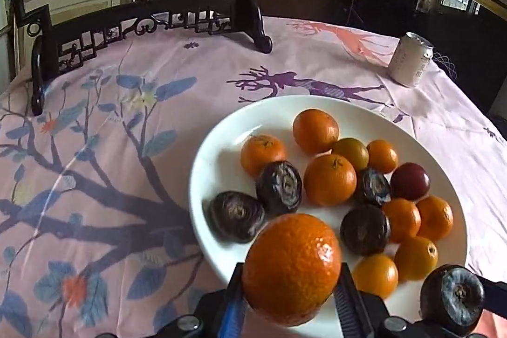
1. Give your best guess for how wide the big orange is.
Around 3.4 cm across.
2. Which object, the big orange or the white plate, has more distance to the camera?
The white plate, I'd say.
